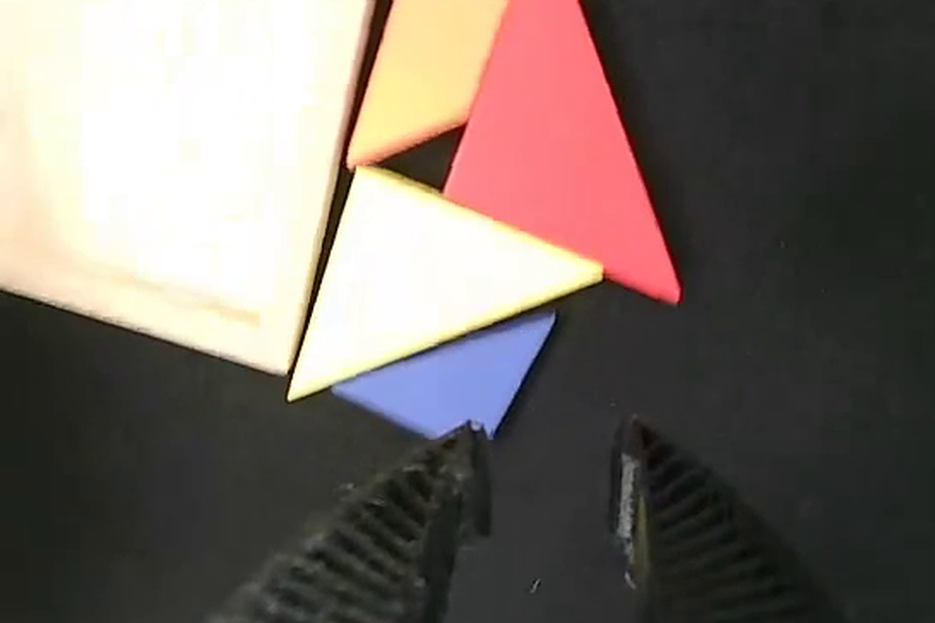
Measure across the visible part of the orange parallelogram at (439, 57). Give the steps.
Real span: about 2.6 cm
Edge pixels: (381, 36), (481, 73)
Span in the image = sqrt((481 - 381)^2 + (73 - 36)^2) = 107 px
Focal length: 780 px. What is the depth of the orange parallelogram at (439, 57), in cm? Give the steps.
Distance from the camera = focal length * real span / span in the image = 780 * 2.6 / 107 = 19.0 cm
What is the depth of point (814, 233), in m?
0.210
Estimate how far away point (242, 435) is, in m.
0.232
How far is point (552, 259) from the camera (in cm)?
21.1
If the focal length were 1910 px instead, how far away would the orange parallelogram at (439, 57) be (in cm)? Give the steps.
Distance from the camera = focal length * real span / span in the image = 1910 * 2.6 / 107 = 46.4 cm
